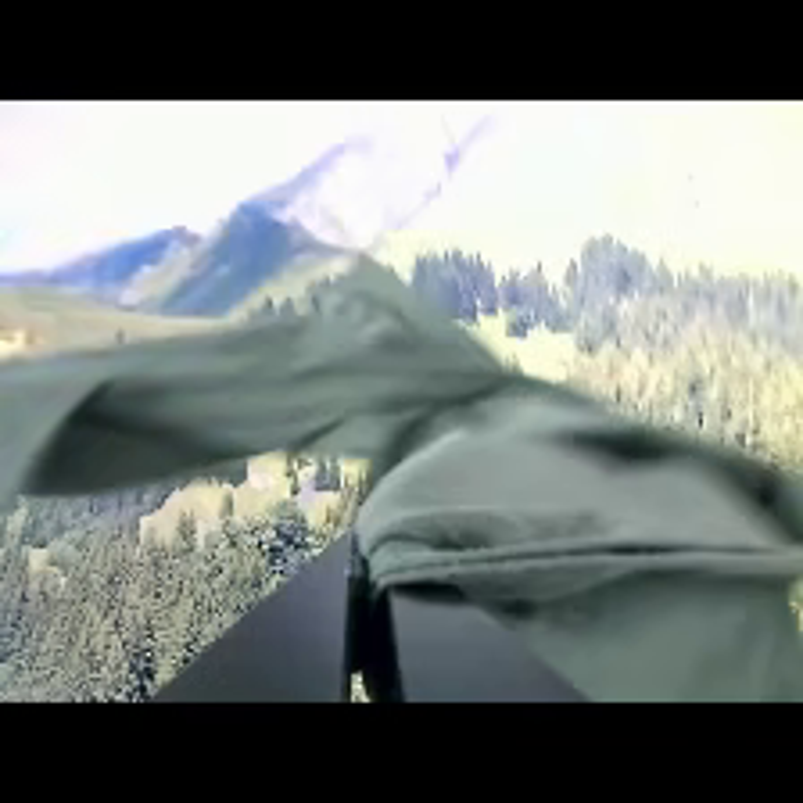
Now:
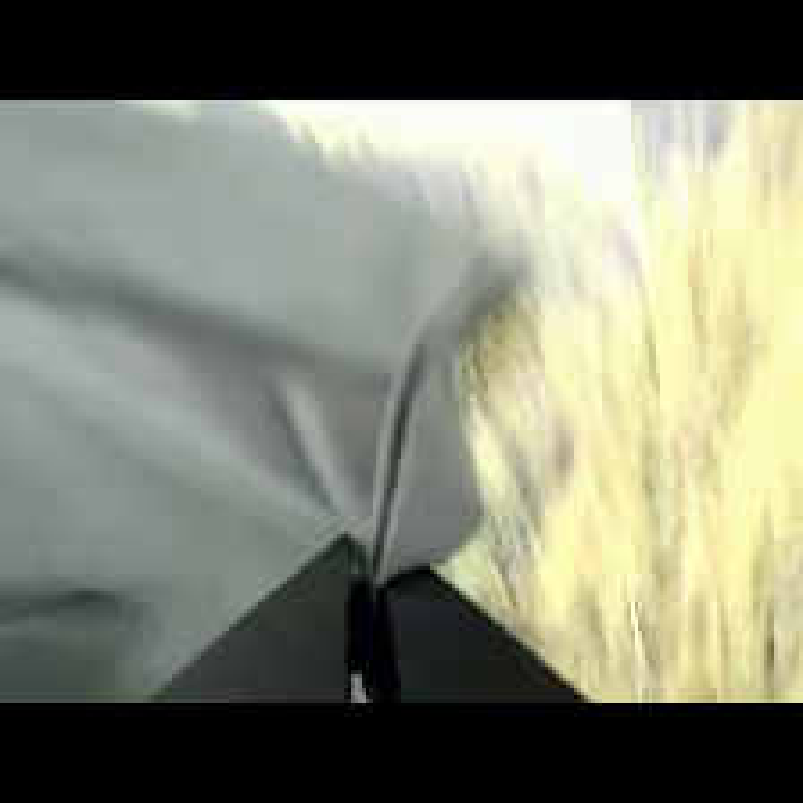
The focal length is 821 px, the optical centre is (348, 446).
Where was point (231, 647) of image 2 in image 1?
on the gripper
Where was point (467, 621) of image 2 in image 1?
on the gripper
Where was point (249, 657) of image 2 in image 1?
on the gripper
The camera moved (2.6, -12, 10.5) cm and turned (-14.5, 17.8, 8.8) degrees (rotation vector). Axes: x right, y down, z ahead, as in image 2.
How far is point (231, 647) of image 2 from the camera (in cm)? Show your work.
In image 1: it moves with the camera, so can't triangulate
Depth: about 14.1 cm
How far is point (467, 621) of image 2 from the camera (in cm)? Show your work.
In image 1: it moves with the camera, so can't triangulate
Depth: about 15.1 cm
